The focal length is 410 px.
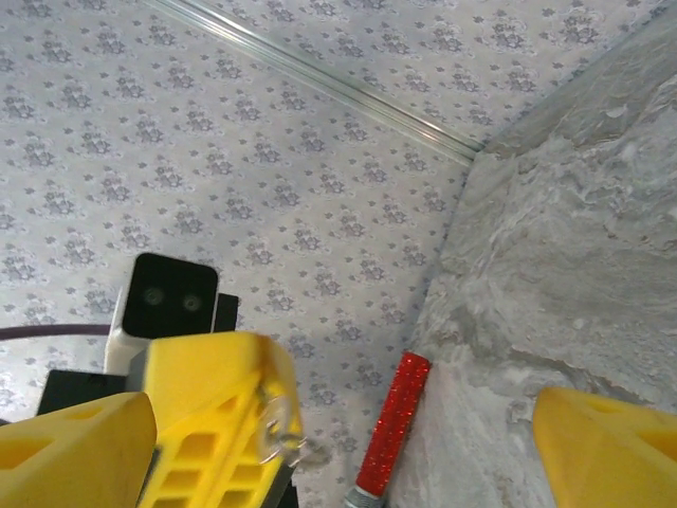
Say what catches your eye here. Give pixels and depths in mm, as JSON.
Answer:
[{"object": "small silvery key", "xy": [280, 421], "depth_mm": 120}]

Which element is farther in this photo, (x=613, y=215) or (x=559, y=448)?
(x=613, y=215)

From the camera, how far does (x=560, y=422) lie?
8.3 centimetres

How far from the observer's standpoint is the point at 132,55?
72.2cm

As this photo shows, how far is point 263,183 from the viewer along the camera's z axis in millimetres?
733

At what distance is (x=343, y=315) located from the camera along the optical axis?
727 mm

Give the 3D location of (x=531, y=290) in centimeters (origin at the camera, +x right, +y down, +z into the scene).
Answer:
(20.3, 3.8, 43.5)

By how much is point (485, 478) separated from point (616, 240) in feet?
0.801

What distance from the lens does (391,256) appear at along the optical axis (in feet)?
2.508

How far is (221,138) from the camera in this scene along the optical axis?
0.731m

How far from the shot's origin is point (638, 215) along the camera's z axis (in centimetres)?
34.0

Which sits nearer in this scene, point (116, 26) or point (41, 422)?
point (41, 422)

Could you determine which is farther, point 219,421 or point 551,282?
point 551,282

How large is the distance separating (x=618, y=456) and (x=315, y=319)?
66.0 cm

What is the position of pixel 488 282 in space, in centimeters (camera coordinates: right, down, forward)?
(19.0, 3.5, 52.9)

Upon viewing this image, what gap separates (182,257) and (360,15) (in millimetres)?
475

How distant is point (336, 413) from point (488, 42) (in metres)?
0.620

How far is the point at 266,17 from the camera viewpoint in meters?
0.705
